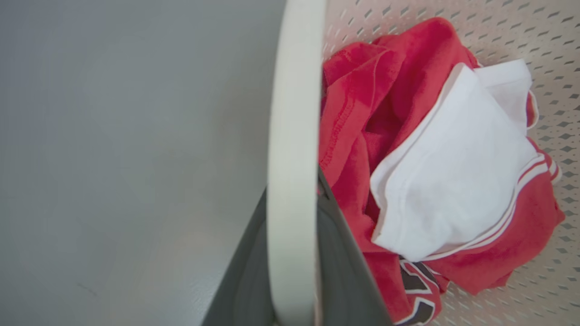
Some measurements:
**Question:** Is pixel (x=444, y=114) less than 50 millimetres away from where the picture was taken?
**Answer:** No

**Question:** Is pixel (x=489, y=194) less than 200 millimetres away from where the picture was taken?
**Answer:** Yes

**Question:** Is pixel (x=465, y=275) less than 240 millimetres away from where the picture was taken?
**Answer:** Yes

**Question:** Is pixel (x=466, y=207) less than 100 millimetres away from where the picture was taken?
**Answer:** No

**Question:** Is pixel (x=503, y=141) less than 100 millimetres away from where the picture was taken?
**Answer:** No

**Question:** Is pixel (x=500, y=136) less than 100 millimetres away from where the picture was taken?
**Answer:** No

**Question:** How far away does pixel (x=503, y=136) sit from the point where this was shot?
**Answer:** Pixel (x=503, y=136) has a depth from the camera of 135 millimetres.

**Question:** how far is it pixel (x=500, y=136) to pixel (x=489, y=194)
**Answer:** Measured point to point, pixel (x=500, y=136) and pixel (x=489, y=194) are 37 millimetres apart.

